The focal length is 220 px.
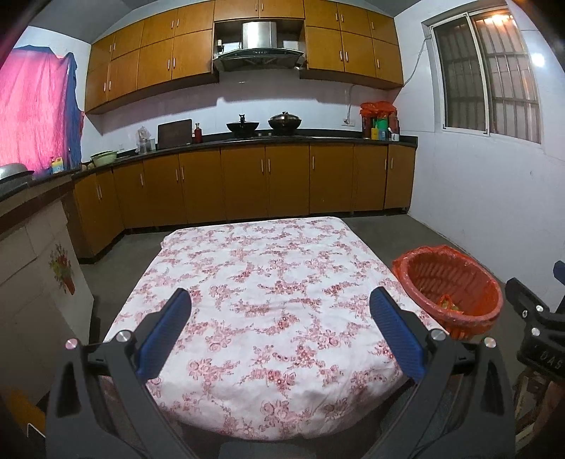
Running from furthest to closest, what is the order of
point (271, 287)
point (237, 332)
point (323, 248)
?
point (323, 248), point (271, 287), point (237, 332)

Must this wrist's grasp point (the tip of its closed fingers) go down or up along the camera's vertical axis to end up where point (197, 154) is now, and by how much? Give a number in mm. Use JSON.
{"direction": "up", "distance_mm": 682}

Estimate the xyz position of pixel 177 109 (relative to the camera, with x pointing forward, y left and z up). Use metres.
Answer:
(1.910, 1.142, 1.325)

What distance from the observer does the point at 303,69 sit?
1749 mm

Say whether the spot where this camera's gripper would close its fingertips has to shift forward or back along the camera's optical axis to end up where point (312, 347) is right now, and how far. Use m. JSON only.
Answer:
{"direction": "forward", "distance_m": 0.136}

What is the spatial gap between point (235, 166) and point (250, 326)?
162.4 cm

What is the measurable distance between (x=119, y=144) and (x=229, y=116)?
55.18 inches

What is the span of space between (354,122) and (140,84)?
7.765 ft

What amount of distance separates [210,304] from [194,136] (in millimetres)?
2191

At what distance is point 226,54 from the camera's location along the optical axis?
141.1cm

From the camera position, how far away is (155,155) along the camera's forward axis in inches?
62.81

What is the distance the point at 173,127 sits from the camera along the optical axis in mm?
1947

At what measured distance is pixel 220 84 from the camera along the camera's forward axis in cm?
187.3

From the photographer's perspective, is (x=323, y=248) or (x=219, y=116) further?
(x=219, y=116)

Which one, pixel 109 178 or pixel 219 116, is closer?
pixel 109 178

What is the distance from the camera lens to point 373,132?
6.775 feet

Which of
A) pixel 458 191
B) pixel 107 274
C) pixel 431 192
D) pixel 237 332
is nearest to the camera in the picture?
pixel 237 332

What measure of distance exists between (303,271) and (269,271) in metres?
0.07

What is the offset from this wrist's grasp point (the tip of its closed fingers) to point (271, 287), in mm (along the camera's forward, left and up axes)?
(265, 18, -71)

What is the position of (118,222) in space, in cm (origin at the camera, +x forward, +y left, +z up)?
(168.0, 159.3, 8.6)

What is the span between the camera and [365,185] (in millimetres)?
1935

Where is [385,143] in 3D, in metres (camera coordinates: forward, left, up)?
(1.790, -1.000, 0.839)

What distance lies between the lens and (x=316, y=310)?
1.091 feet

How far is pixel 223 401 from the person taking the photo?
19.3 centimetres

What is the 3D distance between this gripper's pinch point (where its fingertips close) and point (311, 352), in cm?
18.6

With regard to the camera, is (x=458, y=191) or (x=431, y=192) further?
(x=431, y=192)

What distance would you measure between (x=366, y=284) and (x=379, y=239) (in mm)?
1406
